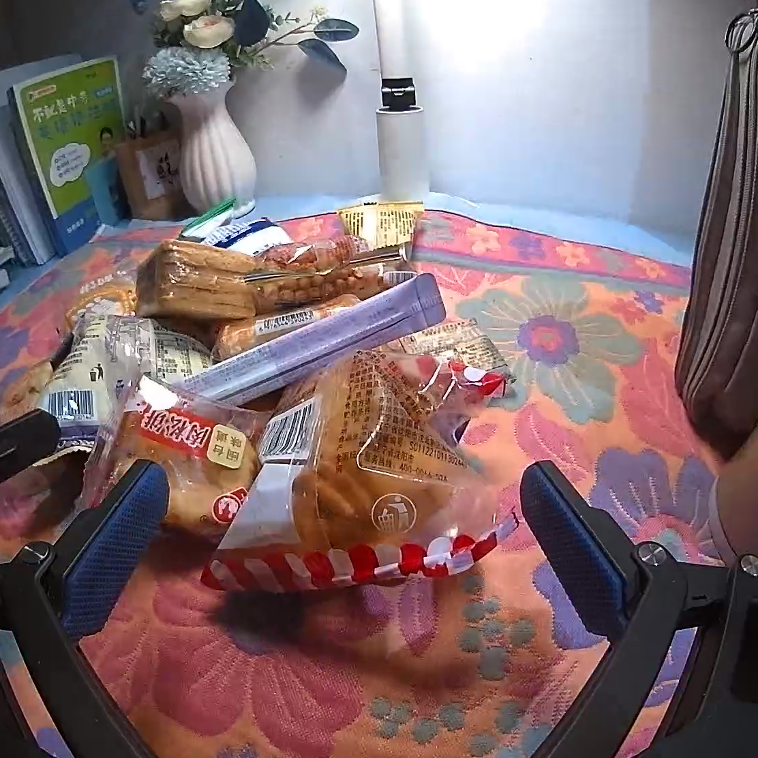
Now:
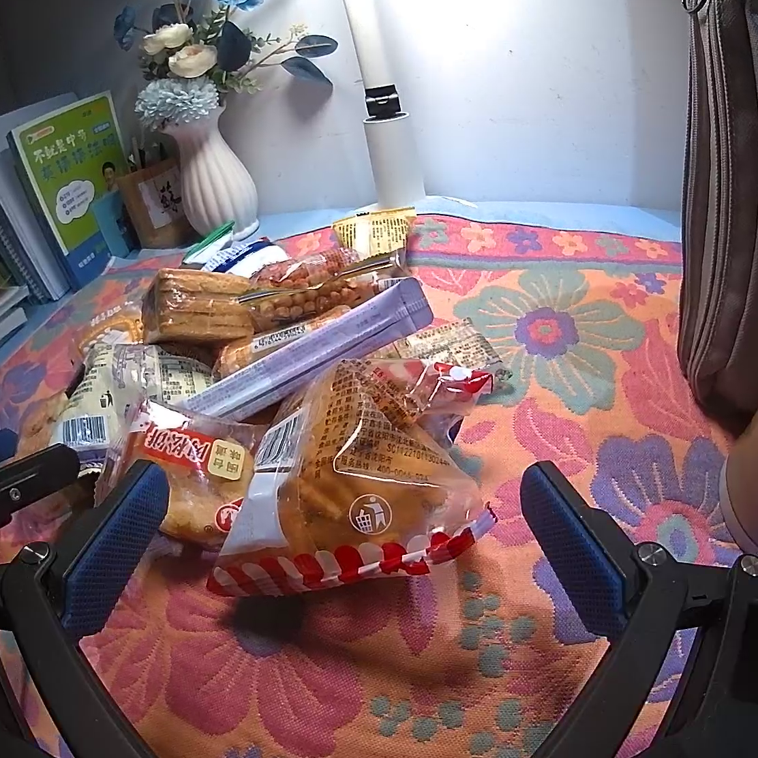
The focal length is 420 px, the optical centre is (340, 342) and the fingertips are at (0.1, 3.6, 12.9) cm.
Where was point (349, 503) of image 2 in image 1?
[368, 501]
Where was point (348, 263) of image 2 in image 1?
[357, 252]
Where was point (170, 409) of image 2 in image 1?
[166, 388]
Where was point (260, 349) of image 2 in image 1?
[264, 332]
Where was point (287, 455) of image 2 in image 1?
[298, 446]
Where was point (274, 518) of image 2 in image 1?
[287, 513]
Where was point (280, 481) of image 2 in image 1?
[294, 474]
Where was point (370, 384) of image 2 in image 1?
[387, 378]
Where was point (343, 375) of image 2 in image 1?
[361, 367]
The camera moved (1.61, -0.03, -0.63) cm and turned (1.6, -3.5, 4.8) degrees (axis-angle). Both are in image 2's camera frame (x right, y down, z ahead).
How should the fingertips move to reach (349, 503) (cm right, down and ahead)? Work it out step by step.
Same point in image 1: (368, 501)
Lens distortion: small
With the camera's turn undone = (368, 501) rotated by (-1.6, 3.5, -4.8) degrees = (408, 512)
Disparity in x = 408 − 349 = 59 px
Pixels from centre = 408 − 340 = 68 px
Depth = (focal length × move right − pixels from centre × move ahead) / disparity = (420 × 1.61 − 68 × (-0.63)) / 59 = (676.2 − (-42.84)) / 59 = 719.04 / 59 = 12.2 cm
Right of the camera ≈ 0.3 cm
Down from the camera ≈ 4.9 cm
From the fingertips = (right, down, depth) − fingertips = (0.3, 4.9, 12.2) − (0.1, 3.6, 12.9) = (0.2, 1.3, -0.7) cm
Between the fingers? maybe
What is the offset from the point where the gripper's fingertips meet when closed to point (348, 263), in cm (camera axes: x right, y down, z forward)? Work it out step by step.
Same point in image 1: (357, 252)
Lens distortion: small
With the camera's turn undone = (357, 252) rotated by (-1.6, 3.5, -4.8) degrees = (375, 262)
Disparity in x = 375 − 348 = 27 px
Pixels from centre = 375 − 340 = 35 px
Depth = (focal length × move right − pixels from centre × move ahead) / disparity = (420 × 1.61 − 35 × (-0.63)) / 27 = (676.2 − (-22.05)) / 27 = 698.25 / 27 = 25.9 cm
Right of the camera = (x − centre x) × depth / focal length = (348 − 340) × 25.9 / 420 = 0.5 cm
Down from the camera = (y − centre y) × depth / focal length = (263 − 342) × 25.9 / 420 = -4.9 cm
From the fingertips = (right, down, depth) − fingertips = (0.5, -4.9, 25.9) − (0.1, 3.6, 12.9) = (0.4, -8.5, 13.0) cm
Between the fingers? no
